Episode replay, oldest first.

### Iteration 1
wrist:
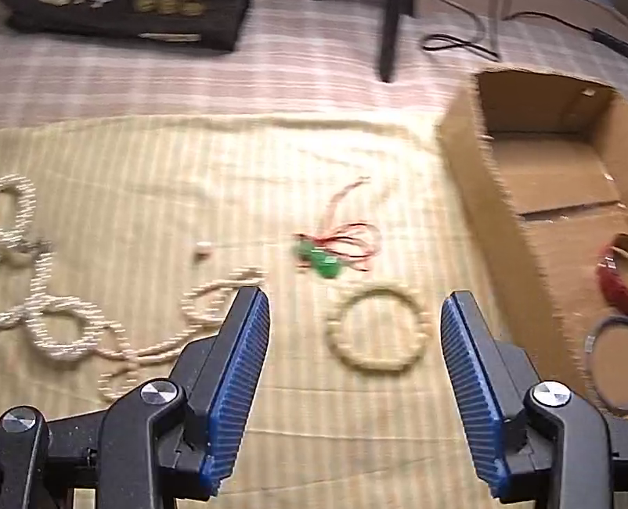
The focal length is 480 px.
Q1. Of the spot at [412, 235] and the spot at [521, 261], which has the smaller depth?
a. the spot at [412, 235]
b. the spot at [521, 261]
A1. b. the spot at [521, 261]


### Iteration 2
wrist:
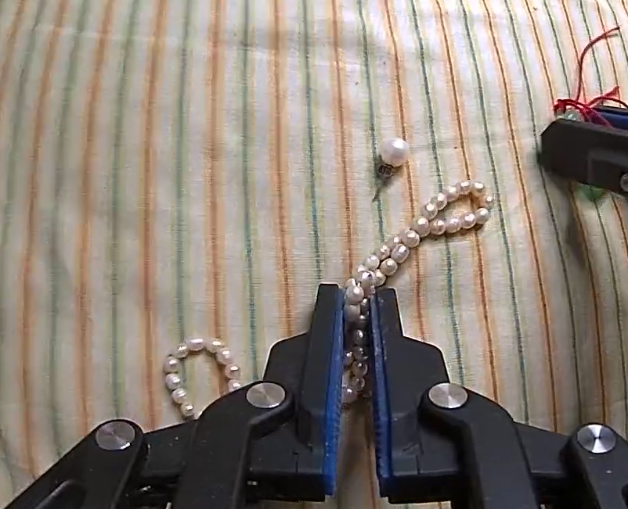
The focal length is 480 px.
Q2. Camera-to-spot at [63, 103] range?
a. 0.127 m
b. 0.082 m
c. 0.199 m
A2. a. 0.127 m

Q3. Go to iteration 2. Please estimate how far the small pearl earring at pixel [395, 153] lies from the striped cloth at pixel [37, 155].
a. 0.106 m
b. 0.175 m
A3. a. 0.106 m

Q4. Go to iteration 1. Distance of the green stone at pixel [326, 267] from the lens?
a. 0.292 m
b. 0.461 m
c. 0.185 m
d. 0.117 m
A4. a. 0.292 m

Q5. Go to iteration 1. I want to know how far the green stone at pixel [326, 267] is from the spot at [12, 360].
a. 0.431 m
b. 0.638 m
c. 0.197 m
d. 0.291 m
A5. c. 0.197 m

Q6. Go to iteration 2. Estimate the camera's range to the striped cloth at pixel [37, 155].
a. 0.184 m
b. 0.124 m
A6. b. 0.124 m

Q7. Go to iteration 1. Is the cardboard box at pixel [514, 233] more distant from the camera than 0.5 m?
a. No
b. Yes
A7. a. No

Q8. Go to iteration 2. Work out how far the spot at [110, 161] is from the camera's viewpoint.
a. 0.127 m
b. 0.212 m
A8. a. 0.127 m

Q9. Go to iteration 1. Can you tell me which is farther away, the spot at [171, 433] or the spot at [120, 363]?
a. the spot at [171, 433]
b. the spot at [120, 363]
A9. b. the spot at [120, 363]

